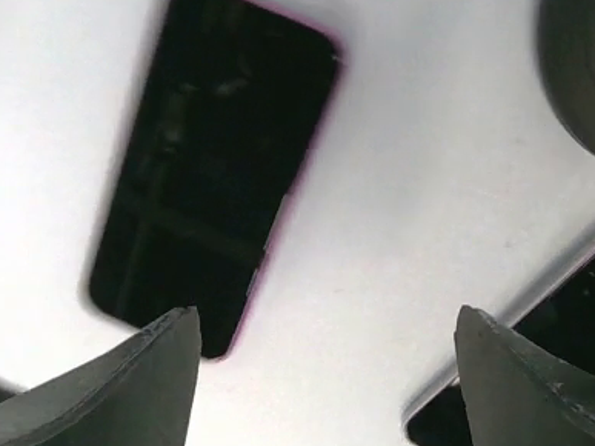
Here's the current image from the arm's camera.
### What's the as-the-crow-flies distance from the surface at column 109, row 96 to the surface at column 68, row 119? Answer in cm.
approximately 2.1 centimeters

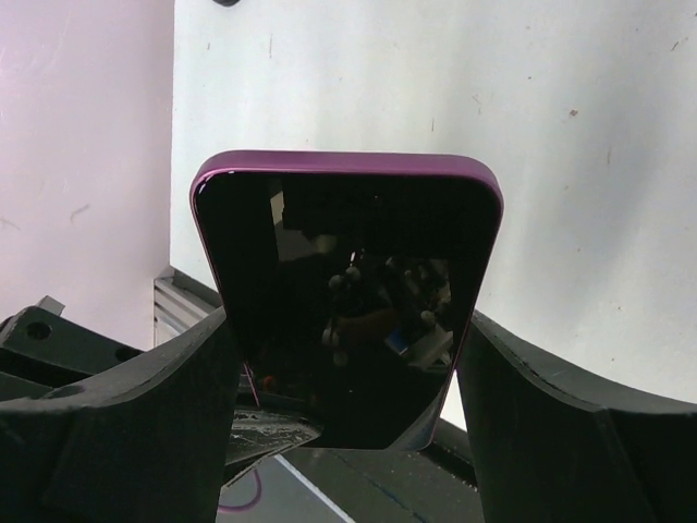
### What's the as-the-crow-flies distance from the surface at column 504, row 97 to the surface at column 237, row 266? Answer in cm.
approximately 25.5 centimeters

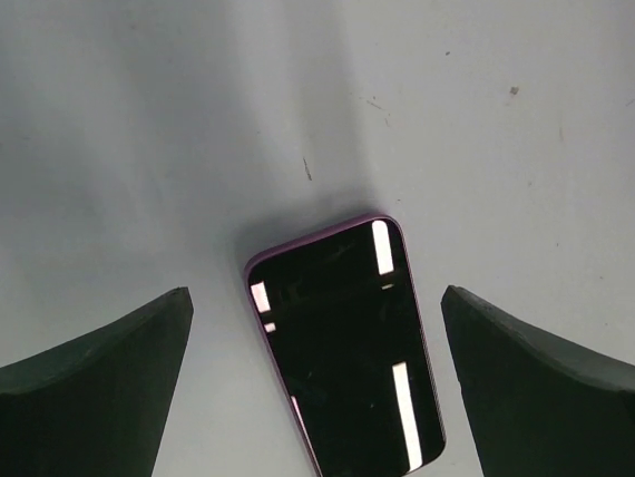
### What's the as-the-crow-flies distance from the surface at column 2, row 255 to the surface at column 138, row 424? Answer in cm.
approximately 9.2 centimeters

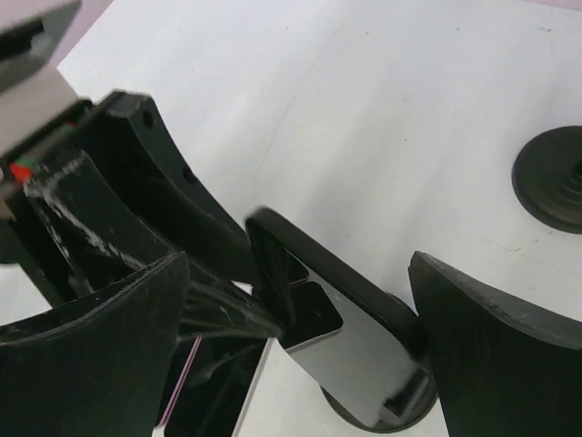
### What's the as-the-crow-flies distance from the surface at column 437, row 320 to the surface at column 47, row 10? Answer in cm.
approximately 14.7 centimeters

